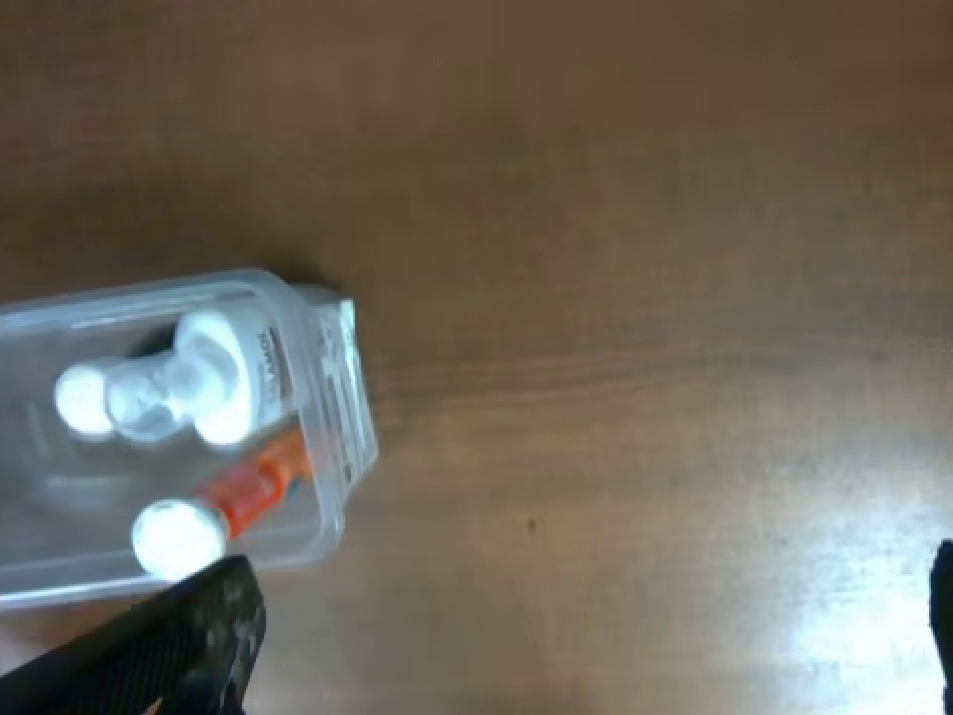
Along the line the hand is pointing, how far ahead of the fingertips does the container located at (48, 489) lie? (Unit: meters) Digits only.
0.250

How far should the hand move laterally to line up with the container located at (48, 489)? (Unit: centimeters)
left by 32.4

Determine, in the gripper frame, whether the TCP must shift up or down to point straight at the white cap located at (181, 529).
down

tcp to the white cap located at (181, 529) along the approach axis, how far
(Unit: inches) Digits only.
5.0

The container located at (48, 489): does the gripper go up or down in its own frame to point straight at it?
down

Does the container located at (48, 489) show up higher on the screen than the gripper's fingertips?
yes

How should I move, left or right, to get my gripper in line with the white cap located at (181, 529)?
left

